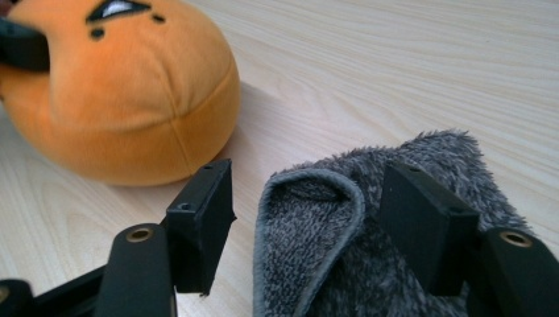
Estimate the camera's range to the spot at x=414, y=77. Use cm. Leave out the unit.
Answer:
22.6
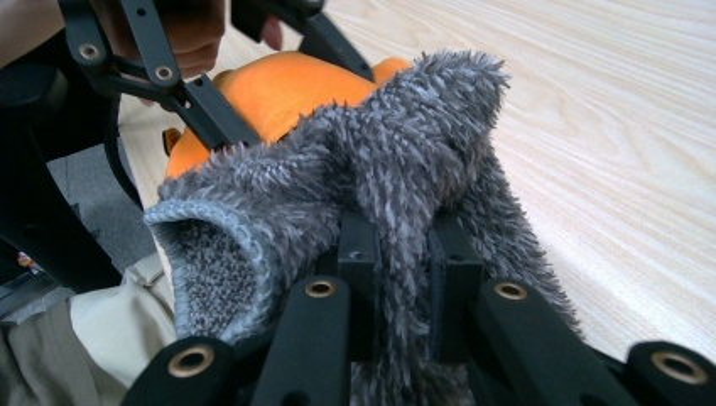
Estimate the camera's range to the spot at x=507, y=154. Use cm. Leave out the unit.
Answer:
20.9
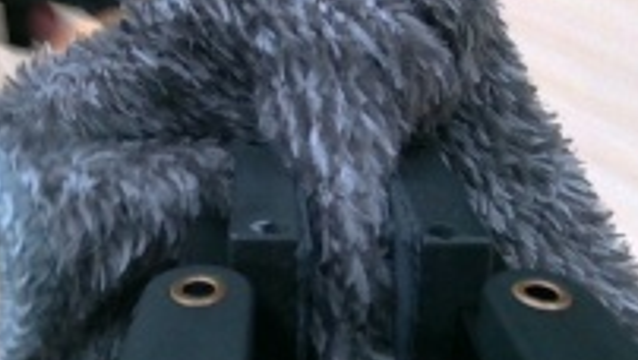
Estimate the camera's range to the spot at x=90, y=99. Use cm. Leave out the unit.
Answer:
9.4
